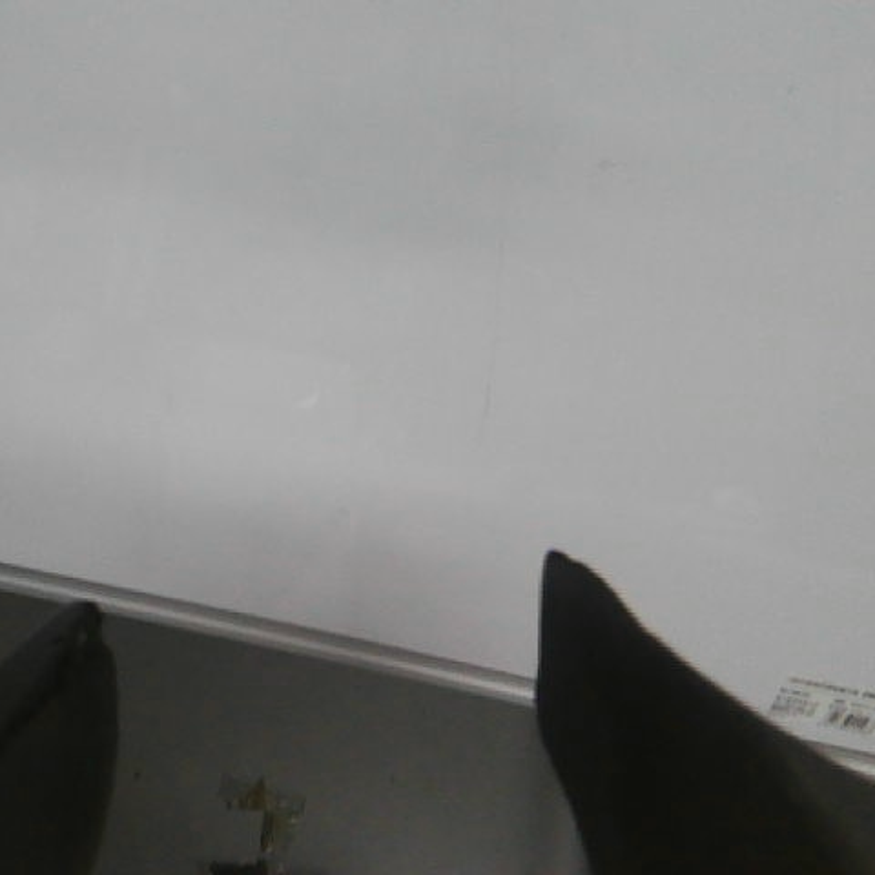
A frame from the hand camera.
Query: Gripper-frame vertical error to the barcode label at <835, 708>? Reply in plain English.
Result: The barcode label at <835, 708> is 19.1 cm down.
Query: Project the fingertip-to-barcode label at <835, 708> vector onto the approach axis: how long is it? Reply in plain English.
Result: Approximately 23.5 cm.
Query: Test item: indicate whether the barcode label at <835, 708> is located left or right of the gripper. Reply in plain English.
Result: I'm going with right.
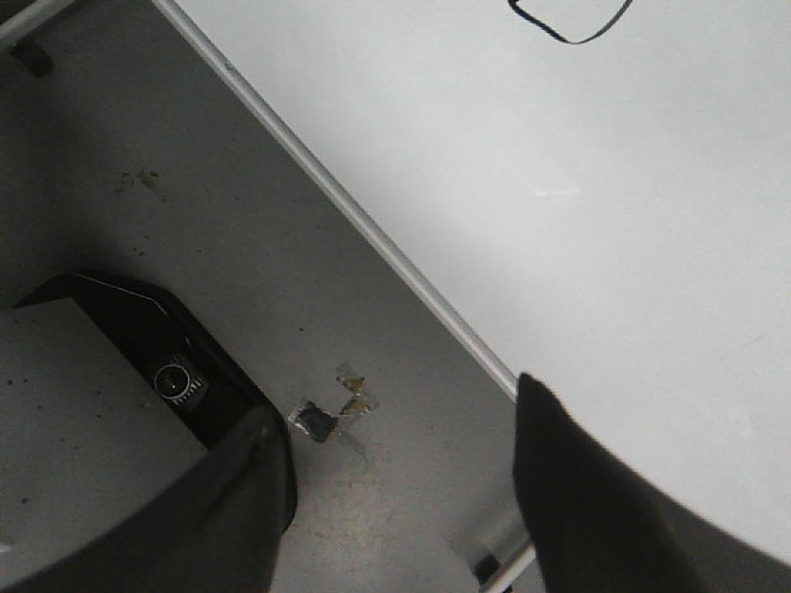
Query: Project the fingertip-to-edge strip at <371, 234> vector onto the approach axis: how long is it? Reply in plain English.
Result: Approximately 33.1 cm.
Query: Test item: indicate whether the edge strip at <371, 234> is located left or right of the gripper. Reply in plain English.
Result: I'm going with left.
